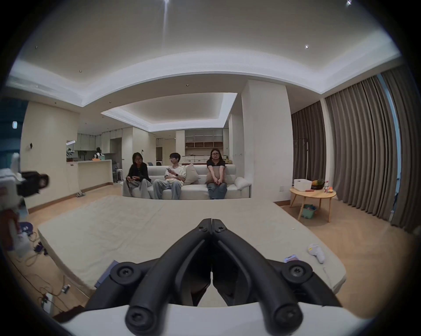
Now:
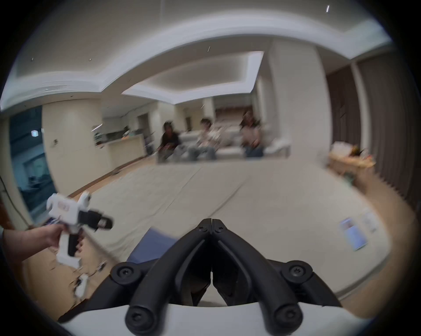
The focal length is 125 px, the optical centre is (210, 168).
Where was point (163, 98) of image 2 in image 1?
[138, 124]
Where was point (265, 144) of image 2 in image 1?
[229, 183]
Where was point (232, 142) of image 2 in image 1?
[197, 179]
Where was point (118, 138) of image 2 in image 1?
[89, 158]
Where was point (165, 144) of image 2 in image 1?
[132, 176]
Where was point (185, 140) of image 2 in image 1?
[152, 174]
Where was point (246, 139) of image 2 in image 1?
[211, 177]
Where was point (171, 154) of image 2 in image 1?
[138, 186]
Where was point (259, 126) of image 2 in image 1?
[224, 165]
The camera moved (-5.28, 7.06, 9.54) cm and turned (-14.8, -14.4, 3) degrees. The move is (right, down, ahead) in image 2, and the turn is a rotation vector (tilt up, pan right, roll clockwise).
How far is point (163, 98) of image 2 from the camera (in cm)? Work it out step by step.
In image 1: (138, 124)
Lens distortion: too large to triangulate
Estimated depth ≈ 464.0 cm
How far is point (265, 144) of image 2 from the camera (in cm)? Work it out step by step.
In image 1: (229, 183)
Lens distortion: too large to triangulate
Estimated depth ≈ 235.1 cm
